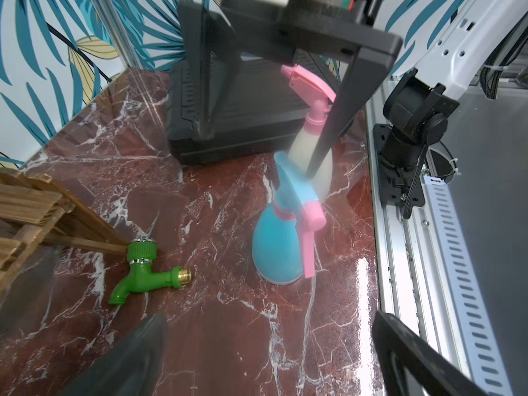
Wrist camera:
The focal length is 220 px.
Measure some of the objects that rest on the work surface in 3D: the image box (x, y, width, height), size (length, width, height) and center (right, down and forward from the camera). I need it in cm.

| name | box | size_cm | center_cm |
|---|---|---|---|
| green faucet | [109, 237, 83, 68] | [10.8, 7.0, 3.8] | [-16.1, 9.4, 32.3] |

